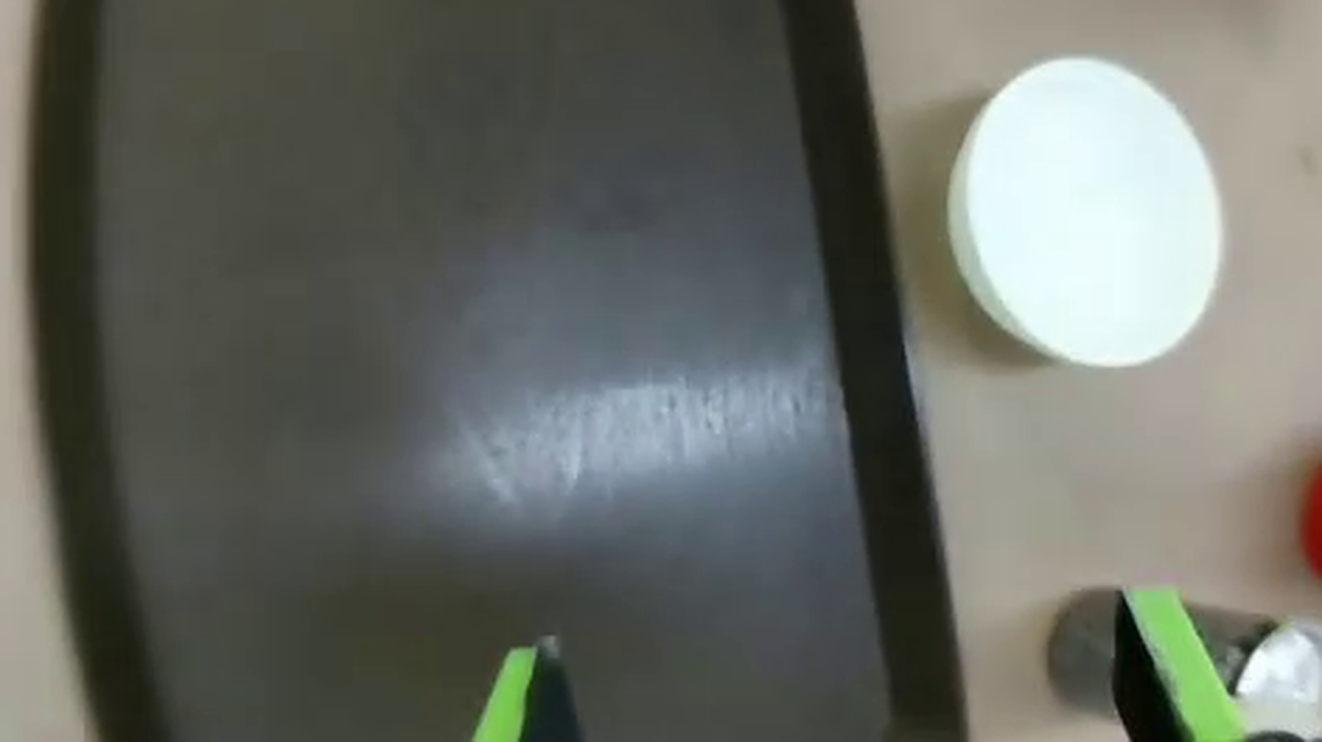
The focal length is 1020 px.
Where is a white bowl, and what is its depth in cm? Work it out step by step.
Position in the image: (1085, 214)
Edges: (1086, 57), (1086, 365)
Span in the image = 365 − 57 = 308 px
True span ≈ 9.9 cm
Distance from the camera = focal length × true span / span in the image = 1020 × 9.9 / 308 = 32.8 cm
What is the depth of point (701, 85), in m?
0.344
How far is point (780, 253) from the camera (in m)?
0.341
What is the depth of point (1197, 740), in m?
0.095
